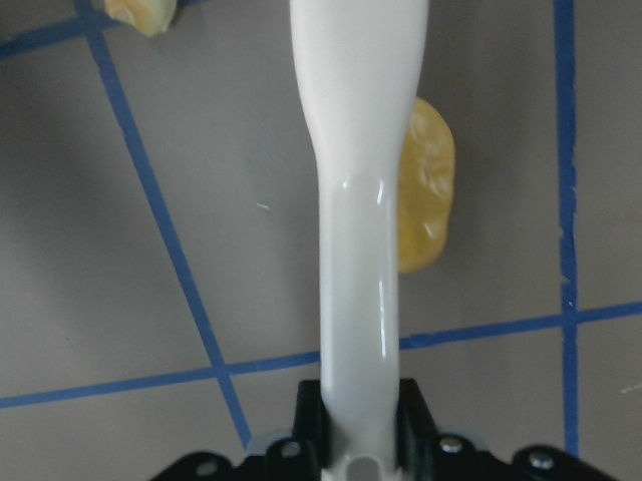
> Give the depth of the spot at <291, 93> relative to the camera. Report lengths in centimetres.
Around 25.4 cm.
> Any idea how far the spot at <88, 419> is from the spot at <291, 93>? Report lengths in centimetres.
Around 29.8 cm.
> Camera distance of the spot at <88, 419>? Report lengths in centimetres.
Around 36.5 cm.
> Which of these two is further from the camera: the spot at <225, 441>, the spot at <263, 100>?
The spot at <225, 441>.
